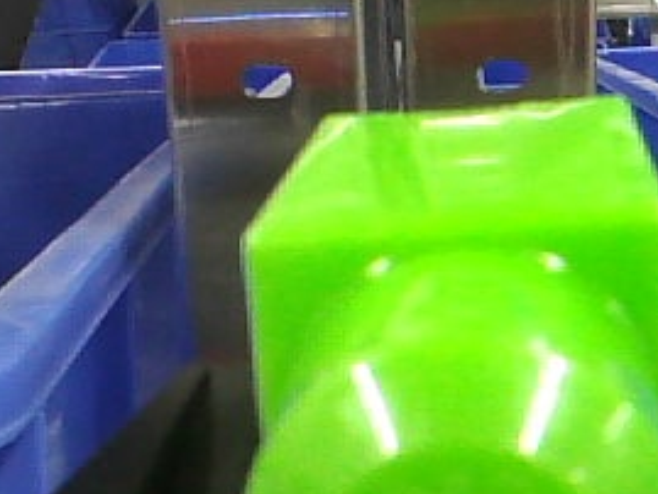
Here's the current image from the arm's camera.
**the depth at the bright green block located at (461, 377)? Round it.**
0.08 meters

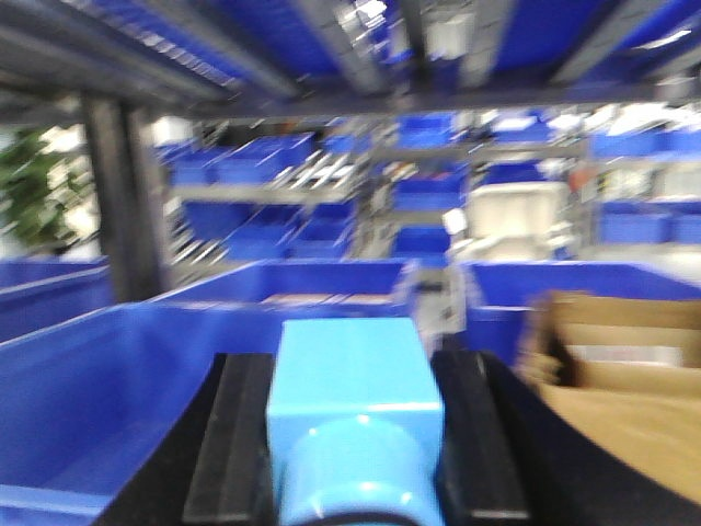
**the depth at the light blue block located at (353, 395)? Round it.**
0.09 meters

